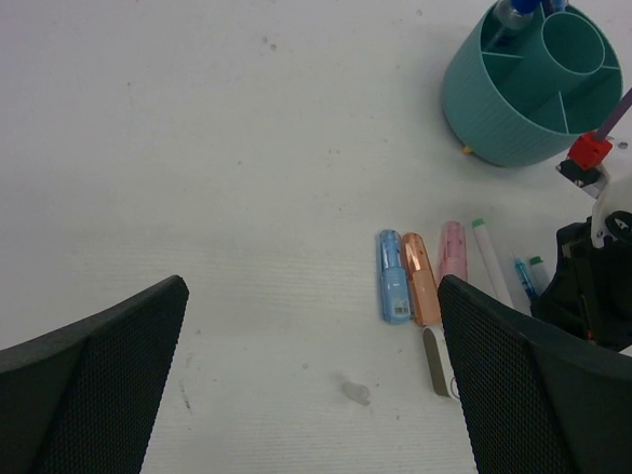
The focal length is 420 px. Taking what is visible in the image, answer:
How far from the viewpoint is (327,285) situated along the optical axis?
0.376 m

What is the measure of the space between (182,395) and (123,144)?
0.220 m

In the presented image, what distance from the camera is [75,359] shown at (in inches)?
3.45

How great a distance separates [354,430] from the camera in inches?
13.78

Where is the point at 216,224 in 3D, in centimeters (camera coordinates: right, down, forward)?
(-8.7, -1.1, 37.2)

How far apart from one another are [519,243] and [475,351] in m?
0.351

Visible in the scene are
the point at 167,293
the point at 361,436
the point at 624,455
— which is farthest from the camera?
the point at 361,436

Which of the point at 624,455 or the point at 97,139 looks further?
the point at 97,139

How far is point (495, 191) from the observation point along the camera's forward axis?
17.01 inches

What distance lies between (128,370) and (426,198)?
35.2 cm

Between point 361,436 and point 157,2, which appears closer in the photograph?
point 361,436

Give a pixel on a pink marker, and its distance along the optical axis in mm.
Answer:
[454,252], 394 mm

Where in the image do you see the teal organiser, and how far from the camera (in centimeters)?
[509, 123], 35.7 centimeters

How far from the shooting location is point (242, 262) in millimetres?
367

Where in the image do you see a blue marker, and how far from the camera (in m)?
[391, 276], 0.375 m

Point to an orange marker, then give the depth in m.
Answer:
(418, 280), 0.379 m

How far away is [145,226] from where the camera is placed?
36.0cm

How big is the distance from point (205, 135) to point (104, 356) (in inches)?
12.58

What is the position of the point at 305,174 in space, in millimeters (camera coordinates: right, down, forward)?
(-10, -59, 398)

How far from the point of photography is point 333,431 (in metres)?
0.347

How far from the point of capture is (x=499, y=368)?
0.319 ft
